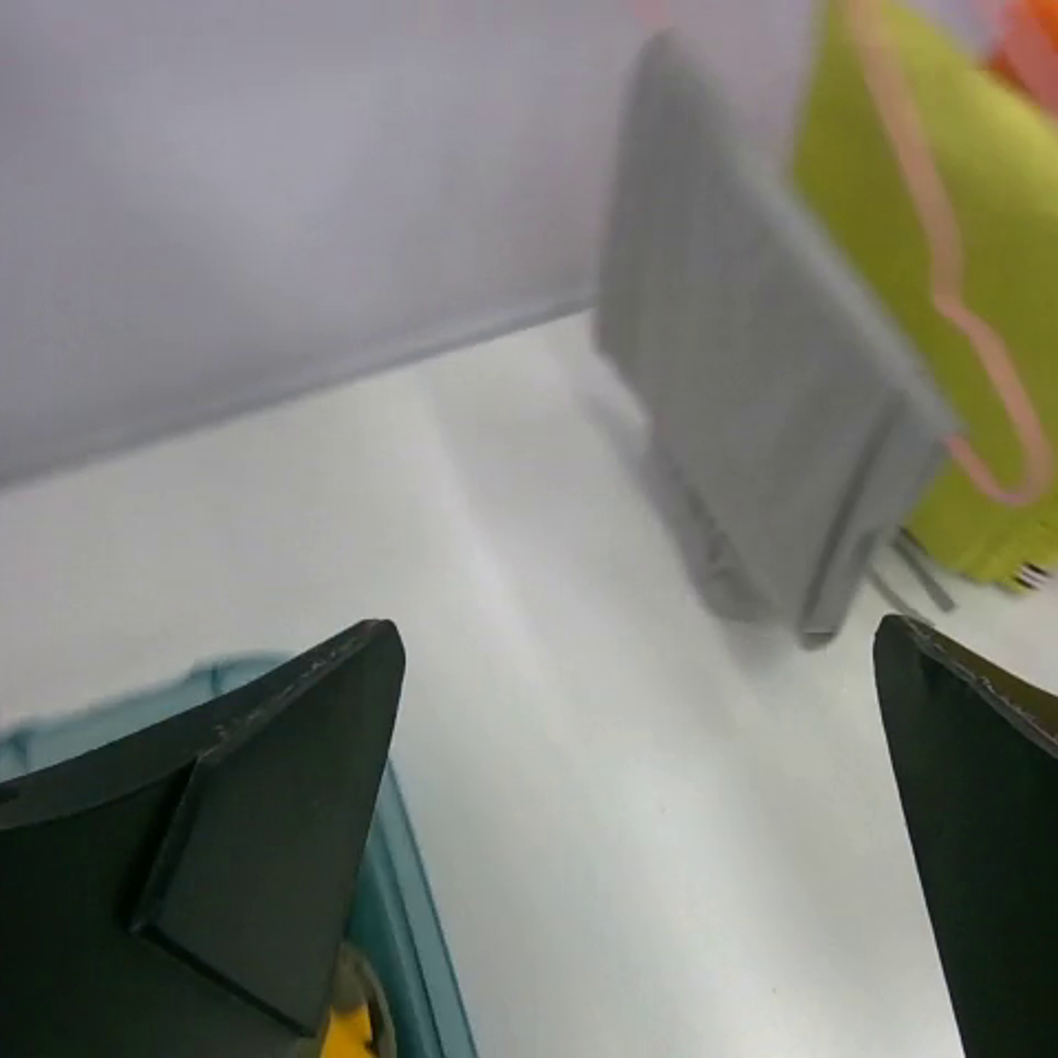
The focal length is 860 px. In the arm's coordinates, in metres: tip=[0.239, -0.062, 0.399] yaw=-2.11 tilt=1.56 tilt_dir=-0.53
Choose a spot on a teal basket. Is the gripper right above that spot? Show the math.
Teal basket: pixel (393, 926)
Going straight down, the gripper lands at: (664, 1034)
Error right in the picture ~ -0.127 m
Error up in the picture ~ 0.030 m
Picture right, in the arm's axes = (cos(yaw), sin(yaw)) = (cos(-2.11), sin(-2.11)) = (-0.513, -0.858)
Picture up, in the arm's axes = (-sin(yaw), cos(yaw)) = (0.858, -0.513)
Move = error right * picture right + error up * picture up = -0.127 * (-0.513, -0.858) + 0.030 * (0.858, -0.513) = (0.091, 0.094) m
Target = tip + move = (0.239, -0.062) + (0.091, 0.094) = (0.330, 0.032) m
Length of the move = sqrt(0.091**2 + 0.094**2) = 0.131 m
Lined up (within 0.02 m)? 0.131 >= 0.02, so no
